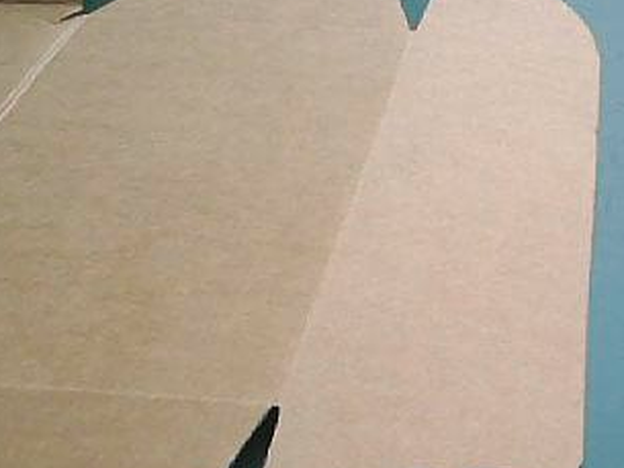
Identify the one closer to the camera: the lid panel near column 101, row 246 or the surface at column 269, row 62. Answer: the lid panel near column 101, row 246
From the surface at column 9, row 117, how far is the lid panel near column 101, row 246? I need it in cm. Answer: Around 10.0 centimetres, point to point.
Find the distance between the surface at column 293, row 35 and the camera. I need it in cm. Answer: 48.5 centimetres or so.
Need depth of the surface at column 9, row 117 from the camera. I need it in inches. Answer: Estimated at 17.3 inches.
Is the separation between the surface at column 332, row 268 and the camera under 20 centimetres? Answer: no
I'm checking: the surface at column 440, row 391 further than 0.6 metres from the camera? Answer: no
